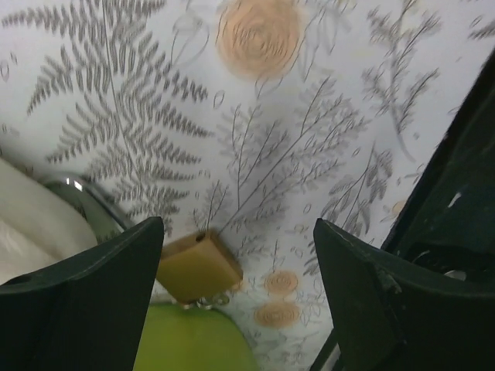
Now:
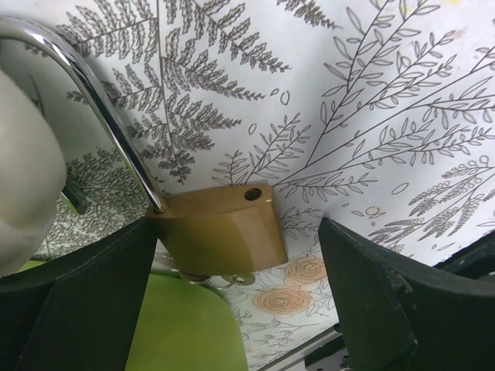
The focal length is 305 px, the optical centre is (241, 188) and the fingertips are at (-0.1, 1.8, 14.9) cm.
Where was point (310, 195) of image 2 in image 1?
[252, 226]
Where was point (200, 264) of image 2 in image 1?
[186, 290]
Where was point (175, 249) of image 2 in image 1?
[165, 281]
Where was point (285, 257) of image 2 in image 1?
[240, 277]
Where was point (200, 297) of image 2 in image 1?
[207, 319]
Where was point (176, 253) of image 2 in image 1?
[167, 284]
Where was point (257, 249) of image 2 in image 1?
[220, 274]
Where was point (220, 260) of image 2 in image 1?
[198, 285]
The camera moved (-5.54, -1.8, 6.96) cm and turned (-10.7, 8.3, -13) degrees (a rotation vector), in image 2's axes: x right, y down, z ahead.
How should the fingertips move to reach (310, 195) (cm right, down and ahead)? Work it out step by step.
Match in image 1: (252, 226)
Lens distortion: small
With the camera's turn undone = (252, 226) rotated by (10.7, -8.3, 13) degrees = (206, 166)
Shift in x = 206 − 310 = -104 px
Pixels from centre = 206 − 241 = -35 px
Depth = (focal length × move right − pixels from centre × move ahead) / shift = (305 × (-5.54) − (-35) × 6.96) / (-104) = (-1689.7 − (-243.6)) / (-104) = -1446.1 / (-104) = 13.9 cm
Right of the camera = (x − centre x) × depth / focal length = (310 − 241) × 13.9 / 305 = 3.1 cm
Down from the camera = (y − centre y) × depth / focal length = (195 − 188) × 13.9 / 305 = 0.3 cm
From the fingertips = (right, down, depth) − fingertips = (3.1, 0.3, 13.9) − (-0.1, 1.8, 14.9) = (3.2, -1.5, -1.0) cm
Would the fingertips close on that exact spot? maybe
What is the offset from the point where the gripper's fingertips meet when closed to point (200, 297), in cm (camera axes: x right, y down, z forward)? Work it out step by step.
Match in image 1: (207, 319)
Lens distortion: small
With the camera's turn undone = (207, 319) rotated by (10.7, -8.3, 13) degrees = (143, 244)
Shift in x = 143 − 200 = -57 px
Pixels from centre = 143 − 241 = -98 px
Depth = (focal length × move right − pixels from centre × move ahead) / shift = (305 × (-5.54) − (-98) × 6.96) / (-57) = (-1689.7 − (-682.08)) / (-57) = -1007.62 / (-57) = 17.7 cm
Right of the camera = (x − centre x) × depth / focal length = (200 − 241) × 17.7 / 305 = -2.4 cm
Down from the camera = (y − centre y) × depth / focal length = (297 − 188) × 17.7 / 305 = 6.3 cm
From the fingertips = (right, down, depth) − fingertips = (-2.4, 6.3, 17.7) − (-0.1, 1.8, 14.9) = (-2.3, 4.5, 2.8) cm
Would the fingertips close on that exact spot? no
